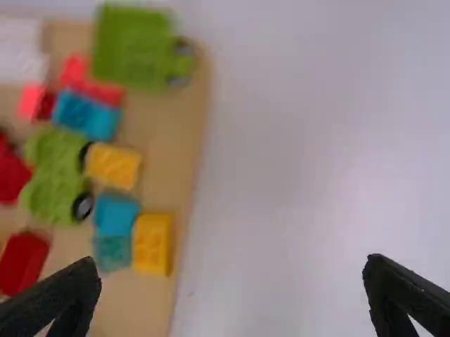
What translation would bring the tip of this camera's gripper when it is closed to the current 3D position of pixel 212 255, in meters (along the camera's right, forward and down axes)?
(-0.019, 0.175, 0.048)

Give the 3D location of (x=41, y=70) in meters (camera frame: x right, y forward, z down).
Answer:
(-0.189, 0.272, -0.101)

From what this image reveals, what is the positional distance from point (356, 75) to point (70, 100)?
0.849 ft

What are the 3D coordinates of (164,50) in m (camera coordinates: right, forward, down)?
(-0.055, 0.225, -0.099)

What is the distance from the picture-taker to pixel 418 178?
0.235 m

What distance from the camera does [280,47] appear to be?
24.4 centimetres

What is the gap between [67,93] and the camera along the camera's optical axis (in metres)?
0.253

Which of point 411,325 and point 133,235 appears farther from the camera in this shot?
point 133,235

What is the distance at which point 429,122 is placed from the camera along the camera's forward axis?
23.0cm

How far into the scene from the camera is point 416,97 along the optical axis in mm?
230

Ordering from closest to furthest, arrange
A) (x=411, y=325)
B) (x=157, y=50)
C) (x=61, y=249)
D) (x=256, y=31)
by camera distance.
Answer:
(x=411, y=325) → (x=157, y=50) → (x=256, y=31) → (x=61, y=249)

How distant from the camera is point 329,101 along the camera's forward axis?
241 millimetres

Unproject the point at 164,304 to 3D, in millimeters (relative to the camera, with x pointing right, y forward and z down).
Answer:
(-69, 281, 137)

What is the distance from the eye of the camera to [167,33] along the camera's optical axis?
0.221 meters

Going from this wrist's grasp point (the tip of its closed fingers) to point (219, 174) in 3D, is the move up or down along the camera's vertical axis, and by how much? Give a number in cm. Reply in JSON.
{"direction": "up", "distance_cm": 3.1}

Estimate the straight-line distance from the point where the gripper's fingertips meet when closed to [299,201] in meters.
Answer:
0.170

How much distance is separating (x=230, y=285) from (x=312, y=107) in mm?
186

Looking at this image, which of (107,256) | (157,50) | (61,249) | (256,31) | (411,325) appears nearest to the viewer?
(411,325)

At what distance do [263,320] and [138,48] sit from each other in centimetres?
27.2

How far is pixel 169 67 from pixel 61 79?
112 millimetres

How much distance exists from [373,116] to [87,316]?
24.5 cm

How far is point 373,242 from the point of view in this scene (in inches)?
9.66

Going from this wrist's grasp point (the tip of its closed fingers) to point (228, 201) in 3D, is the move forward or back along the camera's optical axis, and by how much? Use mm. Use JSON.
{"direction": "forward", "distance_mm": 168}

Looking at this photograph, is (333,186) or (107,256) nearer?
(333,186)

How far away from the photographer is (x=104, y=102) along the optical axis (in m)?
0.260

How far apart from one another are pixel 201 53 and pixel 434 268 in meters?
0.284
